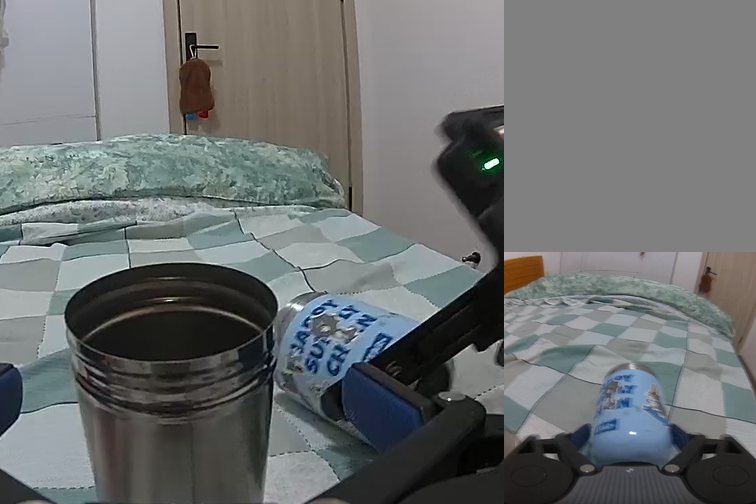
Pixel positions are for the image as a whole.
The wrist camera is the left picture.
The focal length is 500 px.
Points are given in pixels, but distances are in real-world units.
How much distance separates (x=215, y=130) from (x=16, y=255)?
1533 millimetres

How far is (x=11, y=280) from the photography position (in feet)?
1.996

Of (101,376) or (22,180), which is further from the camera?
(22,180)

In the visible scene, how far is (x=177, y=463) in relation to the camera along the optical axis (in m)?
0.132

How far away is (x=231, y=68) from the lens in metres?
2.088

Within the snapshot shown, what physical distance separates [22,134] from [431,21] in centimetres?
172.9

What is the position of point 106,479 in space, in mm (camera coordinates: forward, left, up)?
(140, 43, -71)

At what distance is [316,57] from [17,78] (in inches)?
52.38

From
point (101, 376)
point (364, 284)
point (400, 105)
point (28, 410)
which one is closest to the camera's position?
point (101, 376)

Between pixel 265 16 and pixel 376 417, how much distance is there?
224.2 cm

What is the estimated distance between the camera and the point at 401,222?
2.214 metres

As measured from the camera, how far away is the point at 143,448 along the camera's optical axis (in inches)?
5.07

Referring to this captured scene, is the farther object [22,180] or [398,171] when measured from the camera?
[398,171]

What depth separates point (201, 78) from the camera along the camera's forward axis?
6.670 ft

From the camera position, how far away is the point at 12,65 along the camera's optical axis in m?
1.786

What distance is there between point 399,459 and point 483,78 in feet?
6.026

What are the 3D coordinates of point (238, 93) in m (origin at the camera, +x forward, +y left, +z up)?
(2.126, 0.048, 0.691)

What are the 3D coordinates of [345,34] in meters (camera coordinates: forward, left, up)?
(2.221, -0.468, 1.026)

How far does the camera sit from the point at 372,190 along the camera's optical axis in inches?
93.90

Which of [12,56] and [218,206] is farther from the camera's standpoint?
[12,56]

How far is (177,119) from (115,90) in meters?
0.288

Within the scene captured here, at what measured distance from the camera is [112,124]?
6.499ft

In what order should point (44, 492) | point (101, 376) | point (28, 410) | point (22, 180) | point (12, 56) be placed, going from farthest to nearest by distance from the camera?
point (12, 56) > point (22, 180) > point (28, 410) > point (44, 492) > point (101, 376)
